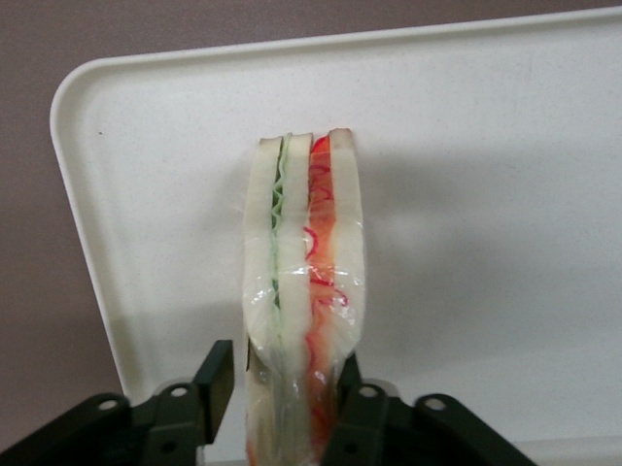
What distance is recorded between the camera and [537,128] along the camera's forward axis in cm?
18.8

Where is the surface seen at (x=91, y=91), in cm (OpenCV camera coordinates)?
(-10.8, -7.2, 18.3)

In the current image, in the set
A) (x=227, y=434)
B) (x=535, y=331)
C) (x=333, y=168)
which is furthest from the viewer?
(x=227, y=434)

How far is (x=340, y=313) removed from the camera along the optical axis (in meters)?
0.133

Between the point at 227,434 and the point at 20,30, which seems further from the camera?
the point at 227,434

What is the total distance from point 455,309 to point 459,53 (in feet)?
0.444

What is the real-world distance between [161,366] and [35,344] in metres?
0.079

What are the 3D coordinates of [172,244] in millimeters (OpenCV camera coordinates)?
(-78, 3, 207)

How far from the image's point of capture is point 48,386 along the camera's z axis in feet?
0.780

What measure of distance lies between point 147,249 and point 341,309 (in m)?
0.128

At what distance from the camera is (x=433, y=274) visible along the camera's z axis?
211 millimetres

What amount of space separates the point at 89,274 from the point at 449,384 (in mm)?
225

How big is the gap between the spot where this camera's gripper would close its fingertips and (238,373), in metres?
0.080

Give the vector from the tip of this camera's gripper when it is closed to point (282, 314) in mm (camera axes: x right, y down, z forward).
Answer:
(1, -26, -31)

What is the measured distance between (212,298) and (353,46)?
15.2 cm

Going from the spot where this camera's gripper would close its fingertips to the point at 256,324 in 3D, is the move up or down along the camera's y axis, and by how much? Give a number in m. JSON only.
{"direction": "up", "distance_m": 0.022}

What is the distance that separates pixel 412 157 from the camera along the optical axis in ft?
0.632

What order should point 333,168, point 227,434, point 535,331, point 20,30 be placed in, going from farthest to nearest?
point 227,434
point 535,331
point 20,30
point 333,168

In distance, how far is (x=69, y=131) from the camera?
7.33 inches

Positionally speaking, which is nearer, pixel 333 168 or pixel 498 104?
pixel 333 168

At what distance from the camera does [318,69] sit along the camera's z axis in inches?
7.12

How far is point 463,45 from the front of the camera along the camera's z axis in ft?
0.581

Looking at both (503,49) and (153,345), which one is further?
(153,345)

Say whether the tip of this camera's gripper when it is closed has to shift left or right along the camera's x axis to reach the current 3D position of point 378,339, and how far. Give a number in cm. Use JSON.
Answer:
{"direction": "right", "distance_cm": 5.1}

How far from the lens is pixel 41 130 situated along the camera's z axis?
192 mm

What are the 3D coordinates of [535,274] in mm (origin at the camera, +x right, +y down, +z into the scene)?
(125, 20, 210)

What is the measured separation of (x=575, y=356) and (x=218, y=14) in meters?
0.274
